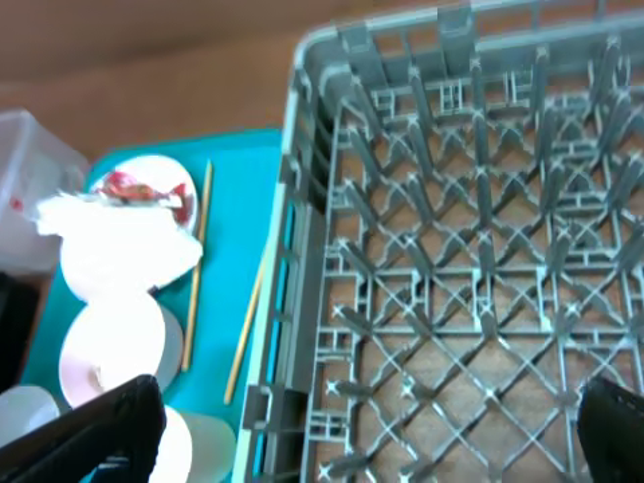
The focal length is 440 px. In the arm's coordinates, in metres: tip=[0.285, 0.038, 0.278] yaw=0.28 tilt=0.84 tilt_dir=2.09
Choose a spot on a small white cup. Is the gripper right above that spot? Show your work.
Small white cup: at (124, 337)
Going straight down, the gripper lands at: (461, 409)
Offset right in the image: about -0.333 m
Offset up in the image: about 0.066 m
Image right, in the arm's axes = (cos(yaw), sin(yaw)) = (cos(0.28), sin(0.28)) = (0.961, 0.276)
Image up, in the arm's axes = (-sin(yaw), cos(yaw)) = (-0.276, 0.961)
Move = offset right * image right + offset up * image up = -0.333 * (0.961, 0.276) + 0.066 * (-0.276, 0.961) = (-0.338, -0.028) m
Goal = tip + move = (0.285, 0.038) + (-0.338, -0.028) = (-0.053, 0.010) m
Distance to move = sqrt((-0.338)^2 + (-0.028)^2) = 0.339 m
Lined up (within 0.02 m)? 0.339 >= 0.02, so no
